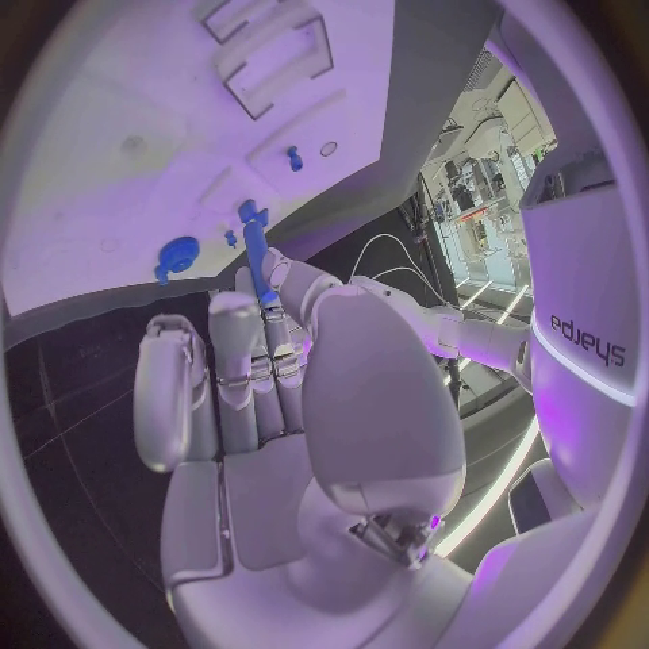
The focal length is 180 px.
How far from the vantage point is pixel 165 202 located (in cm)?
13.2

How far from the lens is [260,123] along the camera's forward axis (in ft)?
0.392

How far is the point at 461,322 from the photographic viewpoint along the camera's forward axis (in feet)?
1.346

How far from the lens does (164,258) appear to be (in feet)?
0.621

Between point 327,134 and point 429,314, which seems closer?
point 327,134

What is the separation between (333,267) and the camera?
741 mm

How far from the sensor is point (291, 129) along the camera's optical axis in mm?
139

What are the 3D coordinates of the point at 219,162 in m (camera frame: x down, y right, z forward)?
(-0.123, -0.094, 0.135)

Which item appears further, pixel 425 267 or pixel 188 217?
pixel 425 267

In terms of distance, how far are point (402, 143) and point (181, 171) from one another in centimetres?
32.6

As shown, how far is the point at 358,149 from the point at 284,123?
0.446ft

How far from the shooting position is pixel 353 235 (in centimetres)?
70.4

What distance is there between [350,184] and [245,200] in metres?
0.209

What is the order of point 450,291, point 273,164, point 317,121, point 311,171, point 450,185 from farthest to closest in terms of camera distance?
1. point 450,185
2. point 450,291
3. point 311,171
4. point 273,164
5. point 317,121

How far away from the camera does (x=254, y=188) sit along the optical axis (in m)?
0.196

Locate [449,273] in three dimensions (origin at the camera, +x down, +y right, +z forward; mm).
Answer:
(-319, 1045, 1223)

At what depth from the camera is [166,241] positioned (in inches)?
7.14

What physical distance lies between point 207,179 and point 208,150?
0.032 meters

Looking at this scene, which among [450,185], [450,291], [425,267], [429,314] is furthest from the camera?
[450,185]

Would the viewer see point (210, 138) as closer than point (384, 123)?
Yes

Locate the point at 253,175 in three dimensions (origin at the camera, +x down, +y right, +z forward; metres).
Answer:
(-0.134, -0.073, 0.175)

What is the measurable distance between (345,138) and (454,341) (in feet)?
1.520

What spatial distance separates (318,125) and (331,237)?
0.463 m
